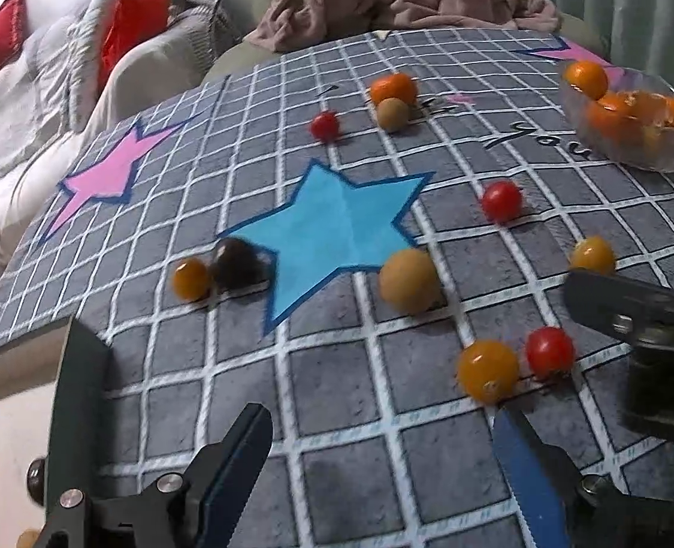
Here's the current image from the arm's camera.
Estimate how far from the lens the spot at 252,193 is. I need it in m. Seen from the camera, the spot at 252,193 lies at a depth of 0.247 meters.
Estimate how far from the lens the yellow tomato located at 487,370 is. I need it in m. Seen from the camera, the yellow tomato located at 487,370 lies at a depth of 0.117 meters.
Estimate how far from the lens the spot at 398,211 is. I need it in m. Seen from the camera, the spot at 398,211 lies at a depth of 0.202 meters.
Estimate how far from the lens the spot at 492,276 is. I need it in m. Seen from the camera, the spot at 492,276 lies at a depth of 0.162 meters.
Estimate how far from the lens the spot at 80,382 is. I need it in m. Seen from the camera, the spot at 80,382 lies at a depth of 0.153 meters.
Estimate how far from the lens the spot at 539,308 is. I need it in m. Seen from the camera, the spot at 539,308 lies at a depth of 0.145 meters.
